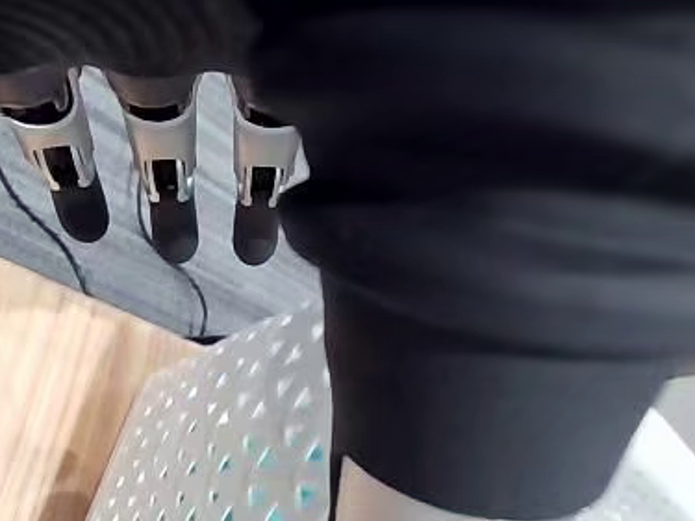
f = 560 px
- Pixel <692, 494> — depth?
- about 27.6 cm
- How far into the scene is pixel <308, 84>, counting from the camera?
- about 5.8 cm
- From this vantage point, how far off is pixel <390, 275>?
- about 5.7 cm
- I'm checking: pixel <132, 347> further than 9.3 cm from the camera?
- yes
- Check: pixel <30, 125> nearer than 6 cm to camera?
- no
